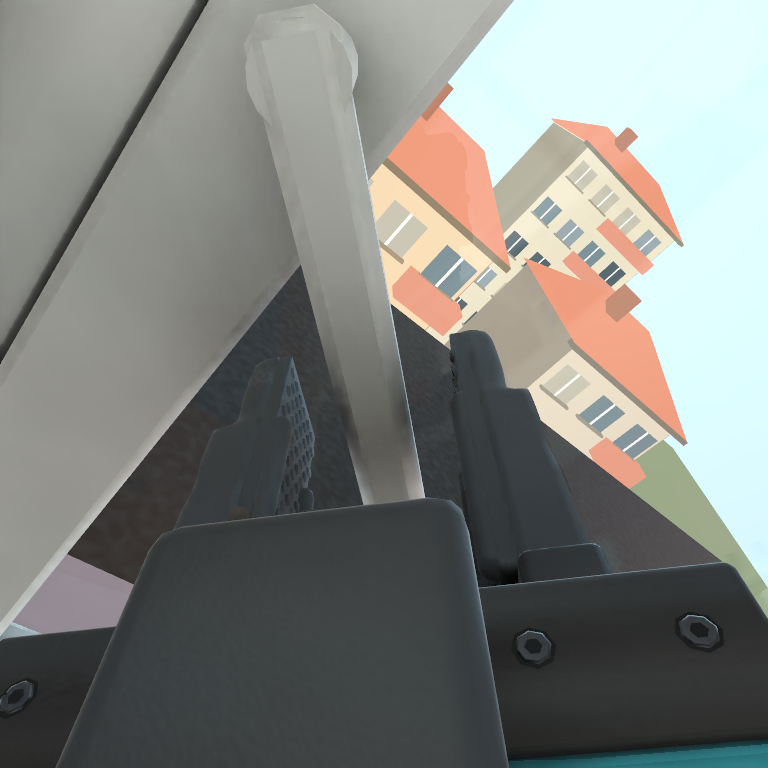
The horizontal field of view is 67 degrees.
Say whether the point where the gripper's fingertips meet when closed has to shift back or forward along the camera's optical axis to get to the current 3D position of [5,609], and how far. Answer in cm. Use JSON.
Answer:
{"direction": "forward", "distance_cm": 7.0}

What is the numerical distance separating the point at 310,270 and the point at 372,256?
13 millimetres

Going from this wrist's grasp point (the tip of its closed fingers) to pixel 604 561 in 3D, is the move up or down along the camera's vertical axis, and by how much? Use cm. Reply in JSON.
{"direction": "down", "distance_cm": 2.4}

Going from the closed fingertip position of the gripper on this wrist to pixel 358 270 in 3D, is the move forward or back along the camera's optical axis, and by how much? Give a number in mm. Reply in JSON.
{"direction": "back", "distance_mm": 45}

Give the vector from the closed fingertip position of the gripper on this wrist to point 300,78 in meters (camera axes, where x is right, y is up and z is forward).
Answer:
(-0.012, 0.051, -0.063)

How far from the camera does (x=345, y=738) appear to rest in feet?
0.125

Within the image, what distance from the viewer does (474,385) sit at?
0.127 metres

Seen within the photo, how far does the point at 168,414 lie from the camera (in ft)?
0.589

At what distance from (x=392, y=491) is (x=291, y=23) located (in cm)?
10.1

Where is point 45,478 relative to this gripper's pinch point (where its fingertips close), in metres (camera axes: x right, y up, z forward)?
(-0.110, -0.030, 0.033)

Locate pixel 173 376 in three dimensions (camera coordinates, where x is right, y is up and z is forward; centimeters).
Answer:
(-6.2, 0.2, 17.1)

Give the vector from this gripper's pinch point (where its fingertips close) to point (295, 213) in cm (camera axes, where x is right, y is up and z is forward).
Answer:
(-1.5, 3.3, -4.9)

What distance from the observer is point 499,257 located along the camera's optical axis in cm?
1746.2

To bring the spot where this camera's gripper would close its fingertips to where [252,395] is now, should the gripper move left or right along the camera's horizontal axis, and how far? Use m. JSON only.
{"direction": "left", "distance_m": 0.030}

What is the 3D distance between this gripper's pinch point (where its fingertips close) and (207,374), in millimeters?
54

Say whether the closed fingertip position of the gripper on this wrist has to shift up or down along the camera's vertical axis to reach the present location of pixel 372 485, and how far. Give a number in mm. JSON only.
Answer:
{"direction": "down", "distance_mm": 24}

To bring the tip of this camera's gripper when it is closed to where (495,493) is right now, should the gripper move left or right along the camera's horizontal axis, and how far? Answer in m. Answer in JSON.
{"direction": "right", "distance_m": 0.021}

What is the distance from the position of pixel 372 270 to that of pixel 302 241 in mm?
15

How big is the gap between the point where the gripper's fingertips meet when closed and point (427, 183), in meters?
17.496

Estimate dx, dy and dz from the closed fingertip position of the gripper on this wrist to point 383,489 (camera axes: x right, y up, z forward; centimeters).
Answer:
(0.1, -2.5, -1.3)
